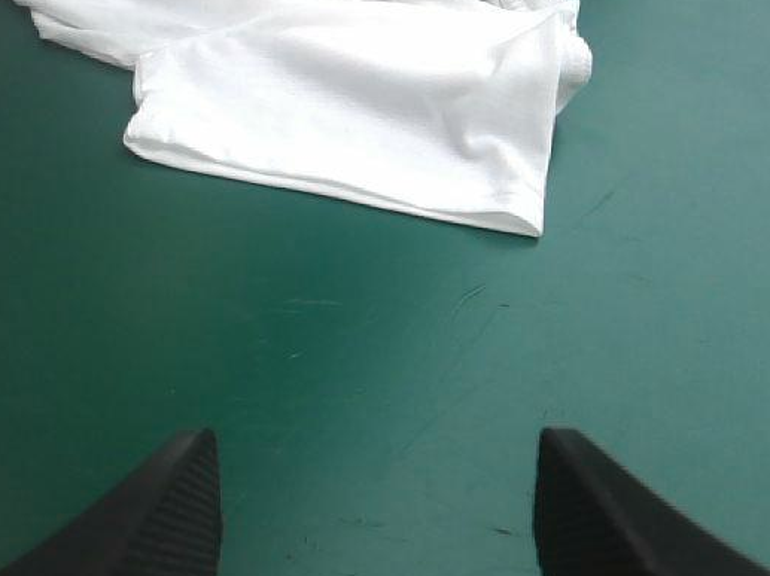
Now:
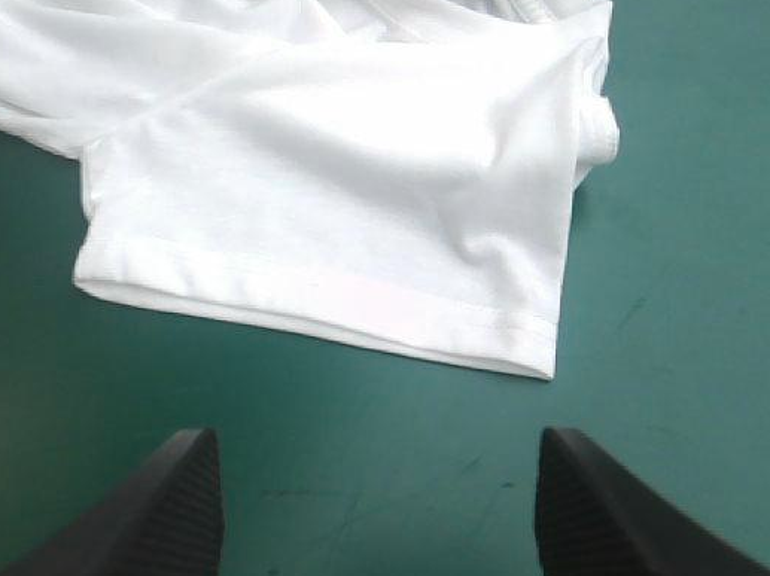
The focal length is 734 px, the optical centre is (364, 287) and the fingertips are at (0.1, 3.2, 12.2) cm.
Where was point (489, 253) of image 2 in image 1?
[486, 147]
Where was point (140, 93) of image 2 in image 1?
[192, 24]
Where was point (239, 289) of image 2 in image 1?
[269, 161]
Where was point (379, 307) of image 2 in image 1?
[392, 181]
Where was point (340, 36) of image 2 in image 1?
[362, 2]
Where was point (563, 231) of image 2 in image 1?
[548, 131]
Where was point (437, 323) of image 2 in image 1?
[442, 193]
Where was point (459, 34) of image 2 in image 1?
[458, 11]
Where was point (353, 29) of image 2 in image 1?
[372, 1]
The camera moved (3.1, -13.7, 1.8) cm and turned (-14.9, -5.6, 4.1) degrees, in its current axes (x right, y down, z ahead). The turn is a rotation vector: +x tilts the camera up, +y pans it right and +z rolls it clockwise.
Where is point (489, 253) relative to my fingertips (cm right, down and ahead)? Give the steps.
In image 1: (486, 147)
Lens distortion: small
Without the rotation = (486, 147) rotated by (14.9, 5.6, -4.1) degrees = (558, -85)
Parallax in y = -85 - 253 = -338 px
Pixels from centre = -85 - 287 = -372 px
Depth = (focal length · move down - pixels from centre · move ahead) / parallax = (734 · (-13.7) - (-372) · 1.8) / (-338) = (-10055.8 - (-669.6)) / (-338) = -9386.2 / (-338) = 27.8 cm
Right of the camera = (x - centre x) · depth / focal length = (489 - 364) · 27.8 / 734 = 4.7 cm
Down from the camera = (y - centre y) · depth / focal length = (253 - 287) · 27.8 / 734 = -1.3 cm
From the fingertips = (right, down, depth) - fingertips = (4.7, -1.3, 27.8) - (0.1, 3.2, 12.2) = (4.6, -4.5, 15.6) cm
Between the fingers? no
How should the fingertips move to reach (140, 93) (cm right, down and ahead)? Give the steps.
In image 1: (192, 24)
Lens distortion: small
Without the rotation = (192, 24) rotated by (14.9, 5.6, -4.1) degrees = (220, -198)
Parallax in y = -198 - 93 = -291 px
Pixels from centre = -198 - 287 = -485 px
Depth = (focal length · move down - pixels from centre · move ahead) / parallax = (734 · (-13.7) - (-485) · 1.8) / (-291) = (-10055.8 - (-873)) / (-291) = -9182.8 / (-291) = 31.6 cm
Right of the camera = (x - centre x) · depth / focal length = (140 - 364) · 31.6 / 734 = -9.6 cm
Down from the camera = (y - centre y) · depth / focal length = (93 - 287) · 31.6 / 734 = -8.4 cm
From the fingertips = (right, down, depth) - fingertips = (-9.6, -8.4, 31.6) - (0.1, 3.2, 12.2) = (-9.7, -11.6, 19.4) cm
Between the fingers? no
